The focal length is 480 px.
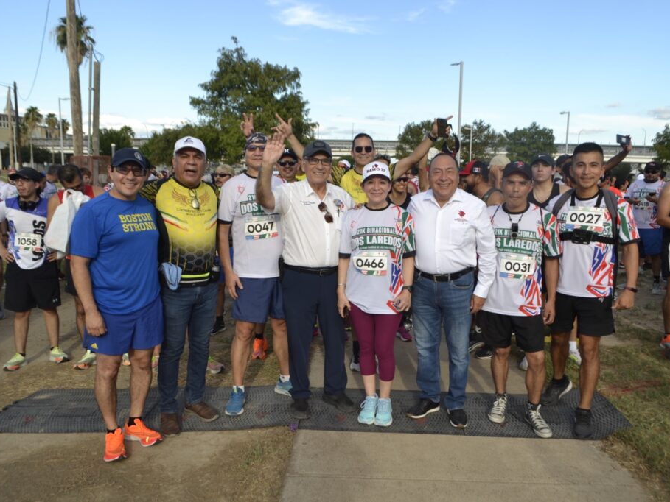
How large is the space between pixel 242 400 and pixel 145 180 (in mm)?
1913

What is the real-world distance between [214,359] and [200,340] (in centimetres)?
149

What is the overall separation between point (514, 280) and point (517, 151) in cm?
7784

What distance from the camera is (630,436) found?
3.44 metres

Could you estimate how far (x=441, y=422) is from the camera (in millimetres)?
3744

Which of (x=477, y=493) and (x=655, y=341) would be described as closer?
(x=477, y=493)

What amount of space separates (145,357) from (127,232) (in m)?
0.92

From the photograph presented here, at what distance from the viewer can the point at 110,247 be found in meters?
3.14

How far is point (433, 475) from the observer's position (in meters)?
3.07

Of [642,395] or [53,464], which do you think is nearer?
[53,464]

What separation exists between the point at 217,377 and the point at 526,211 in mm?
3291

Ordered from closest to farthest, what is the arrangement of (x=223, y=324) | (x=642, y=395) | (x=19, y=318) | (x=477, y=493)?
(x=477, y=493) < (x=642, y=395) < (x=19, y=318) < (x=223, y=324)

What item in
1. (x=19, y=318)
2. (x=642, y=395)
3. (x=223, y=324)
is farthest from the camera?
(x=223, y=324)

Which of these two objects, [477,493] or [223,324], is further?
[223,324]

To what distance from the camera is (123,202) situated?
10.6 ft

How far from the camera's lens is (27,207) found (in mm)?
5095

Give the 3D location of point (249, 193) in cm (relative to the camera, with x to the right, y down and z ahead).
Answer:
(-68, -46, 382)

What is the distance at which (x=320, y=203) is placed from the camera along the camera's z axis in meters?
3.69

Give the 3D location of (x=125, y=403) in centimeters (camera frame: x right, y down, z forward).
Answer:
(-181, 132, 417)

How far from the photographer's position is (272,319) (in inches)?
162

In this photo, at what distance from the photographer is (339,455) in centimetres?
330

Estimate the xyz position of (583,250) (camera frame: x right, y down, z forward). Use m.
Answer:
(1.87, 0.00, 3.55)

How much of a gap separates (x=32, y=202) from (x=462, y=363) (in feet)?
15.2
